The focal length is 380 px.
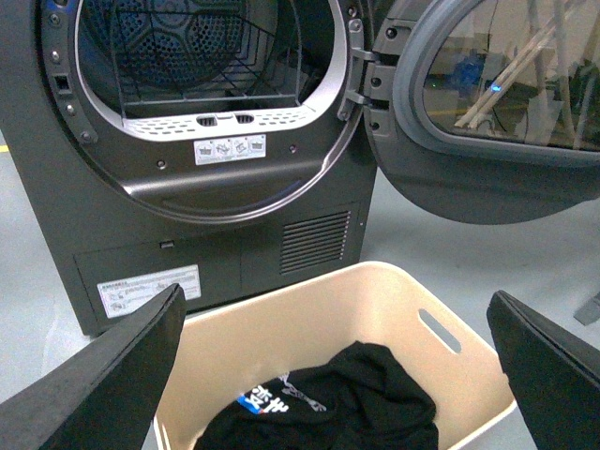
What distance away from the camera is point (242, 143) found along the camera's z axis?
23.66 inches

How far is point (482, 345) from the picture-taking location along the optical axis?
0.42m

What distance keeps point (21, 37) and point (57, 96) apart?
6.4cm

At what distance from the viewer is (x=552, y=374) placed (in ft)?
0.26

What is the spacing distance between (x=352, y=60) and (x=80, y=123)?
0.40m

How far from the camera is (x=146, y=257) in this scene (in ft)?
2.06

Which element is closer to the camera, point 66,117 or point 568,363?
point 568,363

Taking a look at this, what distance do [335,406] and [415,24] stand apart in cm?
52.7

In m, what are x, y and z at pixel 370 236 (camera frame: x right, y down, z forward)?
(0.203, 0.018, 1.071)

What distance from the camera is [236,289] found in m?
0.74

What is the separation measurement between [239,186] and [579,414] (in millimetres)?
584

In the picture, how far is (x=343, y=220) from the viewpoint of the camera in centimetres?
76.2

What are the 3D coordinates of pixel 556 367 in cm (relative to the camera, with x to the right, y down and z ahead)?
(5.3, 2.9, 7.7)

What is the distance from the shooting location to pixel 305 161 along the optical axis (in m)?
0.66

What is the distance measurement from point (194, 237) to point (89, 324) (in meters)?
0.23

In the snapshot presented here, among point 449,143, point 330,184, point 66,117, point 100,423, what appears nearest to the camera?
point 100,423

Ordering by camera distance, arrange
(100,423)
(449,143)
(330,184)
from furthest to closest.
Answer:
1. (330,184)
2. (449,143)
3. (100,423)

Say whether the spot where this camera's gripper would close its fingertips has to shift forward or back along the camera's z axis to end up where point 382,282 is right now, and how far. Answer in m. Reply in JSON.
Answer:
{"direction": "forward", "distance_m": 0.450}

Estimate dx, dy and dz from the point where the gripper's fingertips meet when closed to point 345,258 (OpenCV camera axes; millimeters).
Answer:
(91, 43, 723)

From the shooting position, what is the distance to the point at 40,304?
2.385 feet

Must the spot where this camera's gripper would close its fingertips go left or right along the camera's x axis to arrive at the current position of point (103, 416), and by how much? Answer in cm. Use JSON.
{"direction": "left", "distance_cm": 4.5}

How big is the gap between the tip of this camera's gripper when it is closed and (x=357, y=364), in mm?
467

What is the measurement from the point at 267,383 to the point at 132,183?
0.35m

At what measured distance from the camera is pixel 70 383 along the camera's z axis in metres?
0.06

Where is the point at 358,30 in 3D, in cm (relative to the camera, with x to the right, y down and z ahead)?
(8.9, -30.2, 56.1)

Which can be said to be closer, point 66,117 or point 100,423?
point 100,423

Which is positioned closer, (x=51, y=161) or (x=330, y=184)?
(x=51, y=161)
